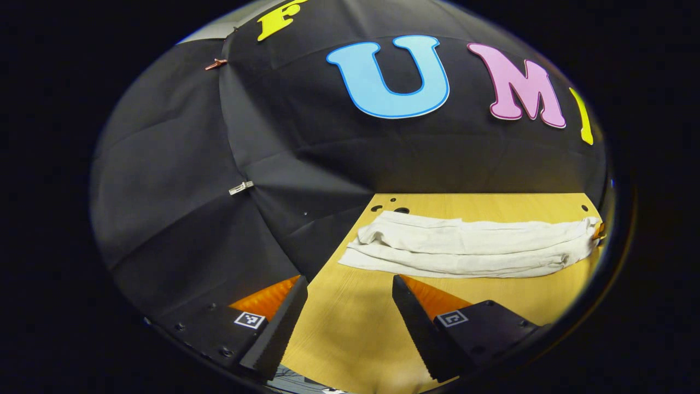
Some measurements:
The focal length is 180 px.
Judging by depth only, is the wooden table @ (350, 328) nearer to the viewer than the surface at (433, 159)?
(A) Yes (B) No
A
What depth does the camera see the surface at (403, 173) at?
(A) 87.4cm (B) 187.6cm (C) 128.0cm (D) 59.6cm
D
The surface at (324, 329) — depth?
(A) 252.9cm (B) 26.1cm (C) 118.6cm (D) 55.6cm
B
